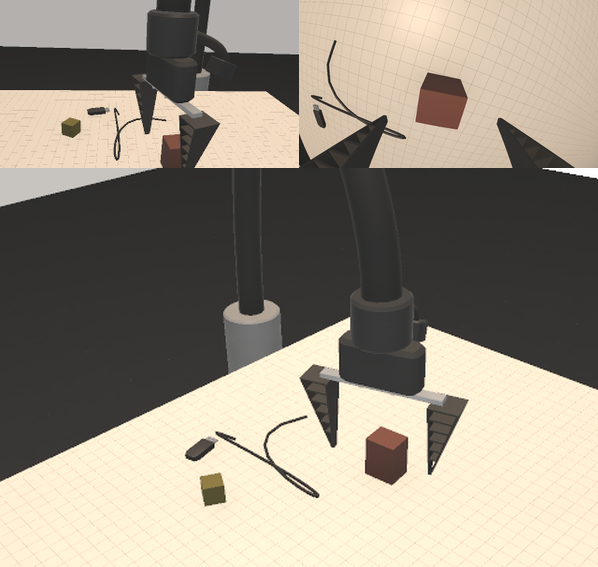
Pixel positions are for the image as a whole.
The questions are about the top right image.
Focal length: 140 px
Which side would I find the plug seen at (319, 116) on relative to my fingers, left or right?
Left

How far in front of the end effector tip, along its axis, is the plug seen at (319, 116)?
~0.9 in

